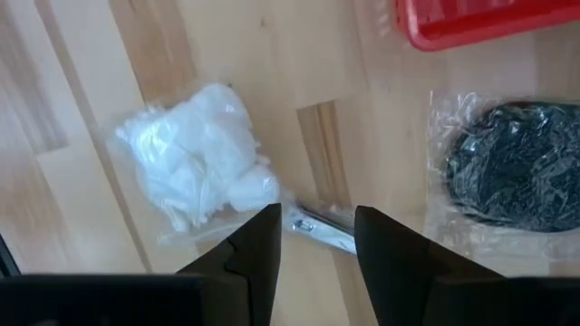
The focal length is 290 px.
Is the white packet seen at x=200, y=167 narrower than 3.9 centimeters or not?
no
Does the white packet seen at x=200, y=167 need to move down or up in the image so that it reaches the small silvery tube seen at x=322, y=227?
down
In terms of the image's left and right, which way does the small silvery tube seen at x=322, y=227 go to reach the white packet seen at x=200, y=167?
left
